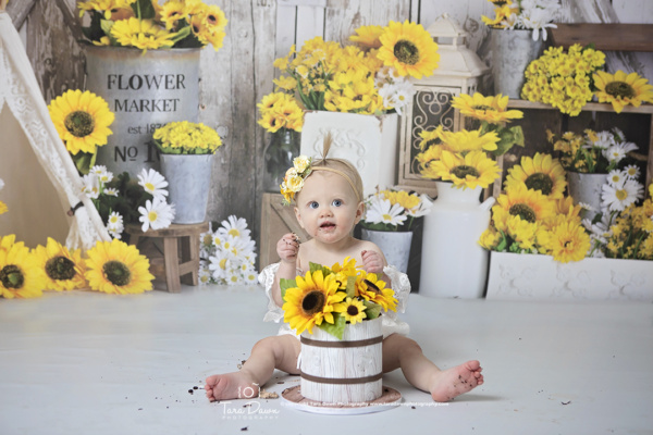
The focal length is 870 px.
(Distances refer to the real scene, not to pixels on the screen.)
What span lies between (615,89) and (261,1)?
150 cm

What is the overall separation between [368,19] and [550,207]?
1.09 meters

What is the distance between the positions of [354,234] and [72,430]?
194 cm

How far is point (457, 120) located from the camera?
362 cm

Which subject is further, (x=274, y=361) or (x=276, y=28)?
(x=276, y=28)

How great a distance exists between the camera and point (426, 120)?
3656 mm

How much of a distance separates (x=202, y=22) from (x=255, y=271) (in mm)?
1062

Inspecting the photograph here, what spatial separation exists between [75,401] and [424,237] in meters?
1.79

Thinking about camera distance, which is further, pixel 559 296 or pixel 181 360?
pixel 559 296

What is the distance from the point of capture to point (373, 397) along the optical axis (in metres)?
2.15

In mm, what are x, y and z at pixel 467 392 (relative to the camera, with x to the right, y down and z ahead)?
(349, 433, 2160)

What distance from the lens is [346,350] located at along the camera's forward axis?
2072 mm

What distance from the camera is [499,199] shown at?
141 inches

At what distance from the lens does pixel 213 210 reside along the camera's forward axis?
3.87m

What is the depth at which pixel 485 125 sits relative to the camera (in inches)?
139

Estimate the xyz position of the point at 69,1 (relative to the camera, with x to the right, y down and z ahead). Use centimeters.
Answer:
(-108, -91, 367)

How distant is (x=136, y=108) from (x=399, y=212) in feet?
3.77

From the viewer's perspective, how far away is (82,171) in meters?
3.54

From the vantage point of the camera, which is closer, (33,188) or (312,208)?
(312,208)

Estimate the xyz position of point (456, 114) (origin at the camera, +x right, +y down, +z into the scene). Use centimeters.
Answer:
(54, -43, 362)

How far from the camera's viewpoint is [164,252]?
11.5ft
